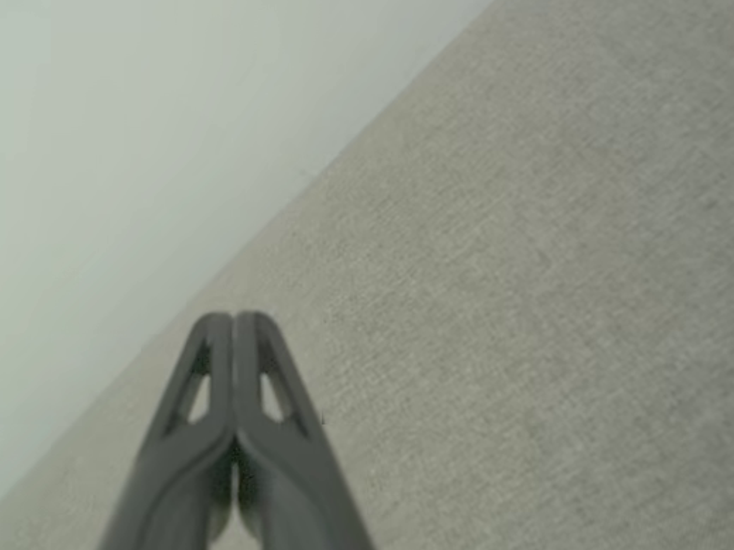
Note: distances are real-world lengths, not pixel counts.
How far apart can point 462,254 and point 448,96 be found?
0.130m

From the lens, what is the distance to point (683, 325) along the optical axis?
206 mm

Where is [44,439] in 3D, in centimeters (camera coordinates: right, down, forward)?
(-39.1, 20.0, 78.4)

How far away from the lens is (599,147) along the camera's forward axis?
26.9cm

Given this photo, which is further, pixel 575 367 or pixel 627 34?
pixel 627 34

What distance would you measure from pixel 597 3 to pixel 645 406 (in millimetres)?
203

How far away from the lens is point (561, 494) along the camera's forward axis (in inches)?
7.94

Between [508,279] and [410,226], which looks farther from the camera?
[410,226]

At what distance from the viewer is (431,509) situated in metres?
0.226

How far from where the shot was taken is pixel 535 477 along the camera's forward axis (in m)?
0.209

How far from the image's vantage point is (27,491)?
21.08 inches

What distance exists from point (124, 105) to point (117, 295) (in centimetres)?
20.4

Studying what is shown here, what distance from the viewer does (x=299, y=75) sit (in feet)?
1.966

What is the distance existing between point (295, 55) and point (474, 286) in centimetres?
38.5

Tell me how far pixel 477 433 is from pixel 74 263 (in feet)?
1.789

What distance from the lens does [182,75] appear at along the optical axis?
0.582 meters

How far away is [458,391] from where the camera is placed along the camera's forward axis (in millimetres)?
246

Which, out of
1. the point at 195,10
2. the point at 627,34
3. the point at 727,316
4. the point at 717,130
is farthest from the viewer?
the point at 195,10

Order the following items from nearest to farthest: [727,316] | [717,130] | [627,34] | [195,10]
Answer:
1. [727,316]
2. [717,130]
3. [627,34]
4. [195,10]

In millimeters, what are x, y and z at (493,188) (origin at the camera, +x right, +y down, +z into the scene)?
(49, -36, 299)

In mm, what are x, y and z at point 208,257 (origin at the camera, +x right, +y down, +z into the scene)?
(-159, -19, 679)

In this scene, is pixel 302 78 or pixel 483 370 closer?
pixel 483 370

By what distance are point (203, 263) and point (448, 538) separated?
1.674 ft
